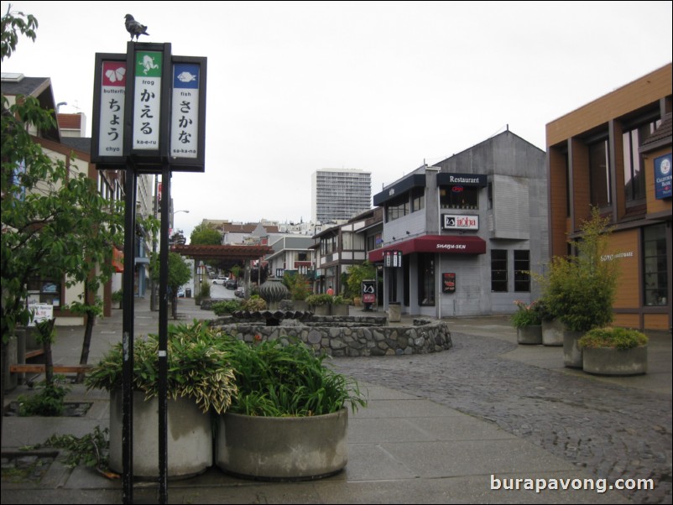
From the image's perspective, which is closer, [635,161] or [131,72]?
[131,72]

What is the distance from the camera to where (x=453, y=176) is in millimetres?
35125

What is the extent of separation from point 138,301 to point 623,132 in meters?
44.3

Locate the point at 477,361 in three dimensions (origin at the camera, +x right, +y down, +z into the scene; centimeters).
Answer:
(318, 246, 1428)

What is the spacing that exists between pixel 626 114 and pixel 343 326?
12.8 meters

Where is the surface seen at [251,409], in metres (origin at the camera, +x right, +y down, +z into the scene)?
(-0.73, 1.35, 5.47)

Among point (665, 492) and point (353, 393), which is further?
point (353, 393)

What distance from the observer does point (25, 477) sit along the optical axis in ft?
16.8

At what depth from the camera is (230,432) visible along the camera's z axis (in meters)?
5.41

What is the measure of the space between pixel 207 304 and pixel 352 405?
1553 inches

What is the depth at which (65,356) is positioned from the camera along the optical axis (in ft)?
45.8

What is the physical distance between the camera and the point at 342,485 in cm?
521

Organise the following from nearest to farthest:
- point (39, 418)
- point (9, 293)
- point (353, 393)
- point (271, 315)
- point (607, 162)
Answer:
point (9, 293)
point (39, 418)
point (353, 393)
point (271, 315)
point (607, 162)

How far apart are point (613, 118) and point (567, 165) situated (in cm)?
516

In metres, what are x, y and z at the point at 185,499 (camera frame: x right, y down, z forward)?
(-1.15, 1.87, 4.82)

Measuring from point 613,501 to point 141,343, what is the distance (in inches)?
165

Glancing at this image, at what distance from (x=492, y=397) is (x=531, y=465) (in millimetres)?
3823

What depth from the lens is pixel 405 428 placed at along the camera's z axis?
24.3ft

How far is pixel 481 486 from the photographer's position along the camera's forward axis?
5211mm

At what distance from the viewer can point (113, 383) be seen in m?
5.43

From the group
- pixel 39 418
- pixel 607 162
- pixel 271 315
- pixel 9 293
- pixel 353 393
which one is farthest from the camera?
pixel 607 162

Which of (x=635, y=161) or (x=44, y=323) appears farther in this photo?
(x=635, y=161)

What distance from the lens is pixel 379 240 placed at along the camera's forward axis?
51250mm
